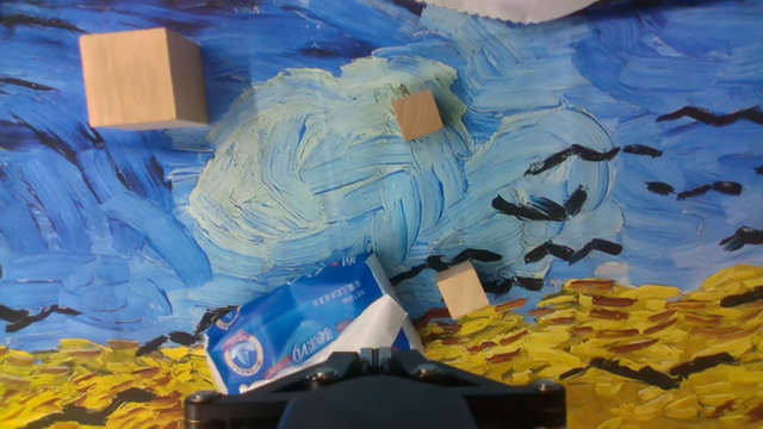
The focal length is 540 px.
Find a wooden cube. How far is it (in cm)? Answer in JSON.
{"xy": [141, 64], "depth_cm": 35.5}
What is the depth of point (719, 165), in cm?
40.9
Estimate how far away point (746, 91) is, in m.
0.40
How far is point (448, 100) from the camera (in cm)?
40.8
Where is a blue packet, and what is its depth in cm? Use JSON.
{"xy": [266, 341], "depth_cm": 38.9}
